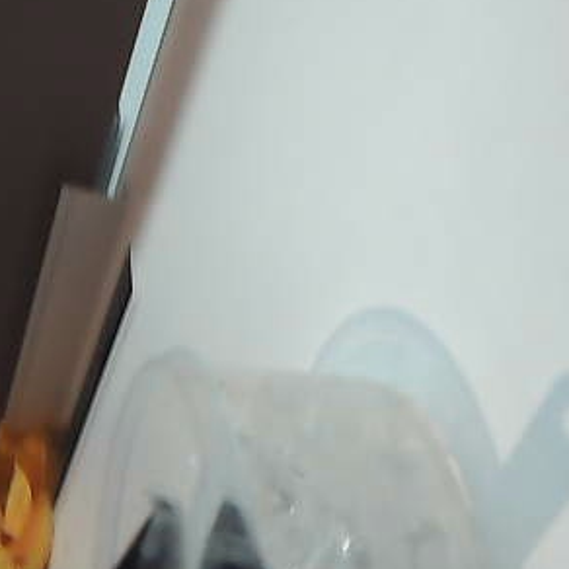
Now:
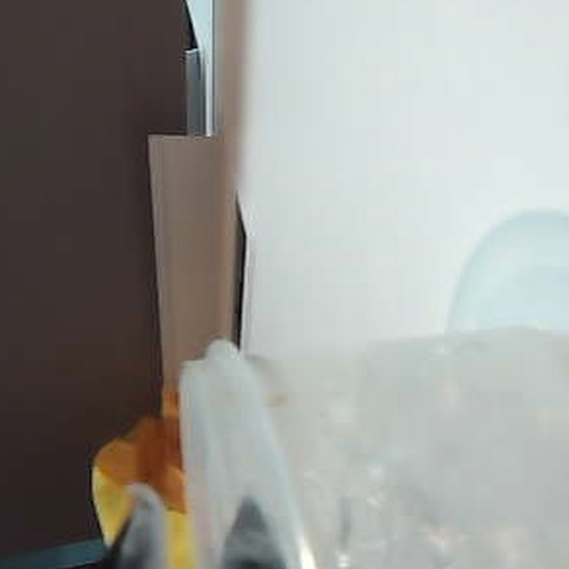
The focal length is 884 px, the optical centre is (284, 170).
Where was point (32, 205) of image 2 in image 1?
out of view
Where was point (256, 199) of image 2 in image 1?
[149, 262]
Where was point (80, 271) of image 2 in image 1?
out of view
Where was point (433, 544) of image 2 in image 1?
[302, 476]
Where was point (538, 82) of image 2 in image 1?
[404, 227]
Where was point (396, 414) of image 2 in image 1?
[287, 409]
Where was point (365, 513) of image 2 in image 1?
[267, 454]
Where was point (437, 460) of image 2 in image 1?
[309, 436]
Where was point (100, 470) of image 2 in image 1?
out of view
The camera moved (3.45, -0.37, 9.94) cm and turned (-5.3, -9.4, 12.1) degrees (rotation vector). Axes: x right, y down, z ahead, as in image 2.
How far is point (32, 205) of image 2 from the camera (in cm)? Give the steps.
Match in image 1: out of view, so can't triangulate
Depth by eye ≈ 67.9 cm
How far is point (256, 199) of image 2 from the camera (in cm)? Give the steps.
Match in image 1: (149, 262)
Lens distortion: small
With the camera's turn undone = (149, 262) rotated by (5.3, 9.4, -12.1) degrees = (308, 190)
Parallax in x = 308 - 256 = 52 px
Pixels from centre = 308 - 284 = 24 px
Depth = (focal length * move right - pixels from centre * move ahead) / parallax = (884 * 3.45 - 24 * 9.94) / 52 = (3049.8 - 238.56) / 52 = 2811.24 / 52 = 54.1 cm
